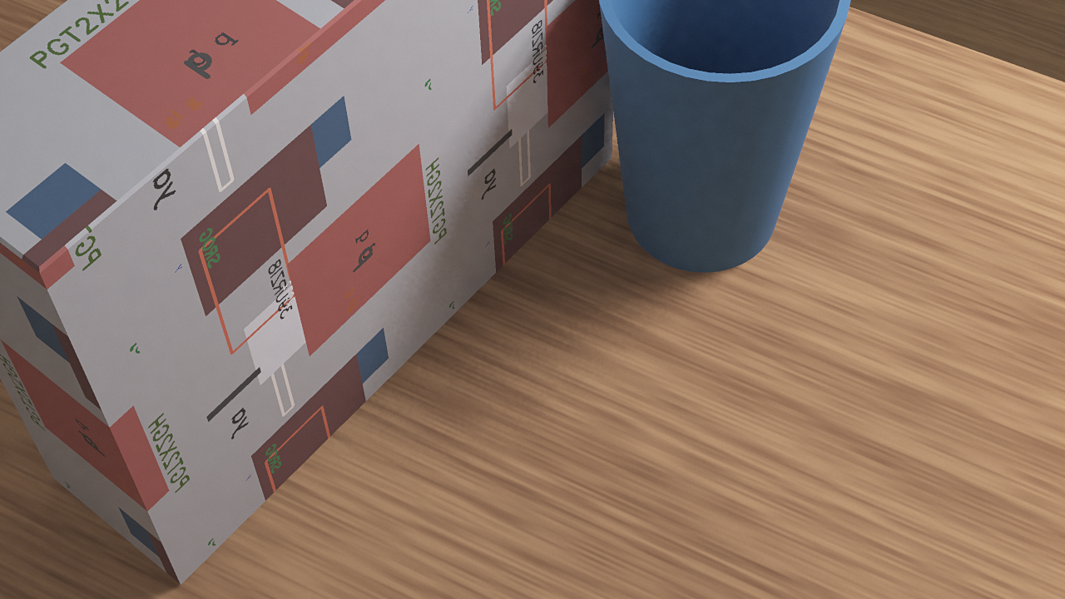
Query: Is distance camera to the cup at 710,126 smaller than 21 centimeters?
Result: no
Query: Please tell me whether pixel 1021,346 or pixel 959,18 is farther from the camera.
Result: pixel 959,18
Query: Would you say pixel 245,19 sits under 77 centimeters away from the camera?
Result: yes
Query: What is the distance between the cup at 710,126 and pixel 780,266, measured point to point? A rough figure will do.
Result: 9 centimeters
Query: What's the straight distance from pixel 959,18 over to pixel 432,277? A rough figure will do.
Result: 119 centimeters
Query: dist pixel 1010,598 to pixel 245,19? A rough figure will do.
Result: 26 centimeters
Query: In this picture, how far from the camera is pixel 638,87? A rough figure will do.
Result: 48 centimeters
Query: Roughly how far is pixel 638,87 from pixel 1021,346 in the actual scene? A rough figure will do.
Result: 15 centimeters
